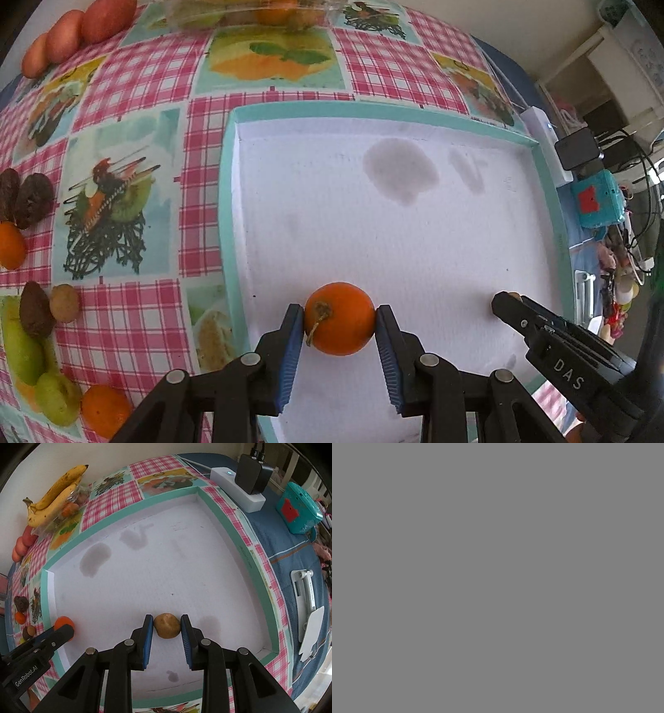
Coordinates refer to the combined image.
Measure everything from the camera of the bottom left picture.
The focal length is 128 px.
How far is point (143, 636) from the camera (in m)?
0.08
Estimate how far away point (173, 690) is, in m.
0.11
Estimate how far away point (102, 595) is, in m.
0.15
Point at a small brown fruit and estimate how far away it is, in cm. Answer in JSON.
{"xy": [167, 626], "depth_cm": 11.0}
